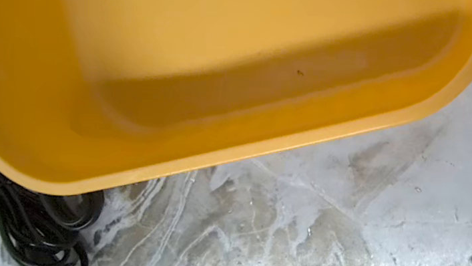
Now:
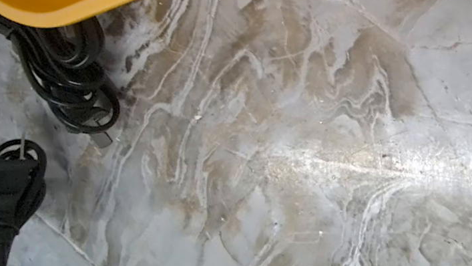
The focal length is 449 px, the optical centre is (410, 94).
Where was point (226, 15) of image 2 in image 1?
[198, 195]
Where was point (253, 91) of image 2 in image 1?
[219, 263]
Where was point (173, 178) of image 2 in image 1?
out of view
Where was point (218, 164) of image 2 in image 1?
out of view
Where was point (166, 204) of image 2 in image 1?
out of view
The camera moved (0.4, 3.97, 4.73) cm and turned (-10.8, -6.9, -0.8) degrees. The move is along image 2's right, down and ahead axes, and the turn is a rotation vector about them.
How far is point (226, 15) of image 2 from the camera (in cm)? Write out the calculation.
In image 1: (198, 195)
Lens distortion: small, but non-square pixels can throw off triangulation
Estimated depth: about 22.9 cm
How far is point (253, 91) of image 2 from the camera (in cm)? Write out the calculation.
In image 1: (219, 263)
Lens distortion: small, but non-square pixels can throw off triangulation
Estimated depth: about 23.7 cm
